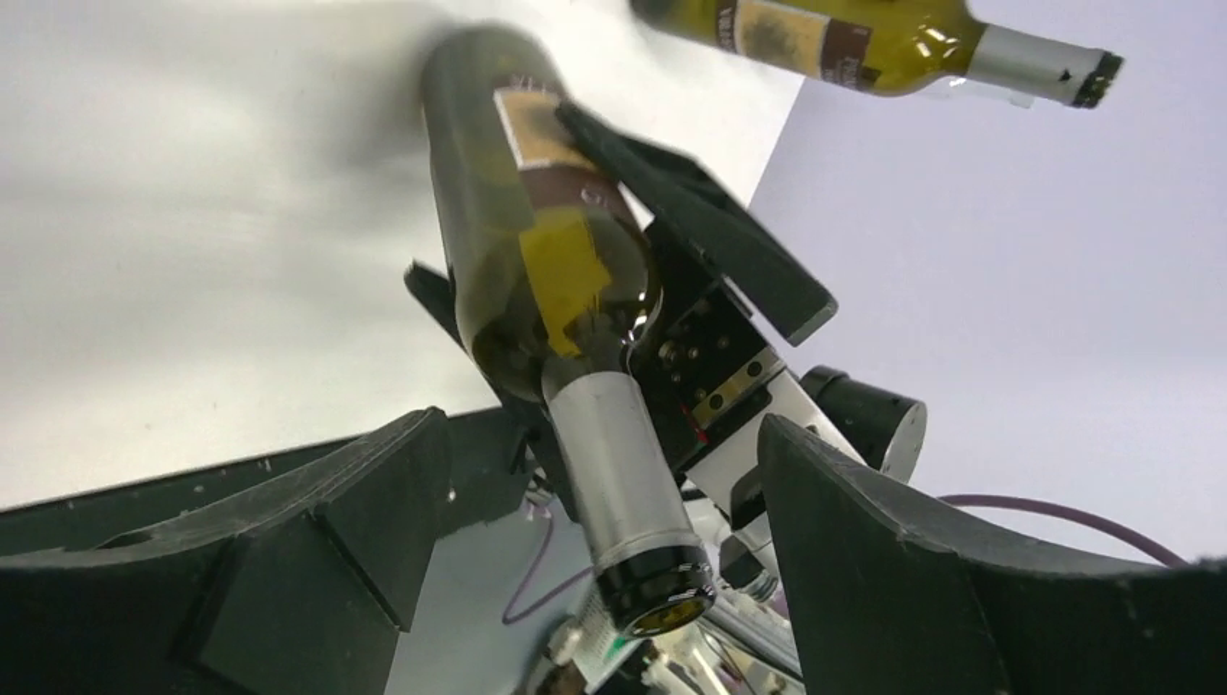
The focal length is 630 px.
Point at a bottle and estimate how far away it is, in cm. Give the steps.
Location: (876, 47)
Edges: (667, 33), (1122, 60)
Apparent size = √((1122 − 667)² + (60 − 33)²) = 456 px
True size ≈ 26.5 cm
Distance from the camera = focal length × true size / apparent size = 630 × 26.5 / 456 = 36.6 cm
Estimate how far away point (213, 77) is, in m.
0.243
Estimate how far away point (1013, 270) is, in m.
0.745
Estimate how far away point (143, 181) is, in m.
0.240
